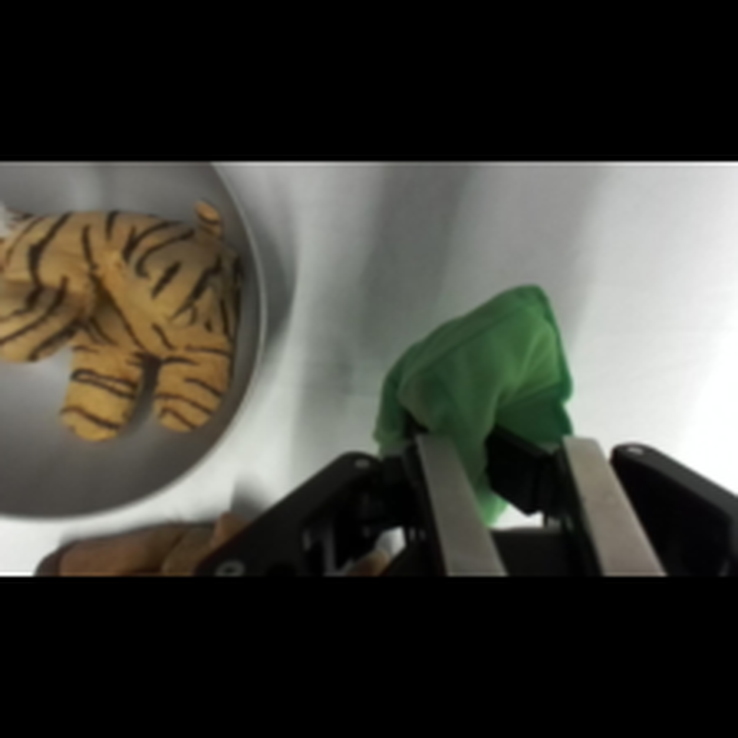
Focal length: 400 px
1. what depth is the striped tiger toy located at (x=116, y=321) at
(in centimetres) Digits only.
15.8
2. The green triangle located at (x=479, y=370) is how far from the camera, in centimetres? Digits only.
12.6
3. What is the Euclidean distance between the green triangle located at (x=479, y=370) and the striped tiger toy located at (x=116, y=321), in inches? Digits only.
5.5
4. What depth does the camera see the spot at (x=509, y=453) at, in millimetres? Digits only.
127
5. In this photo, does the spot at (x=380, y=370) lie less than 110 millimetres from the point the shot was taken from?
no
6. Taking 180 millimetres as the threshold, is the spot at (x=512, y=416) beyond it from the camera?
no
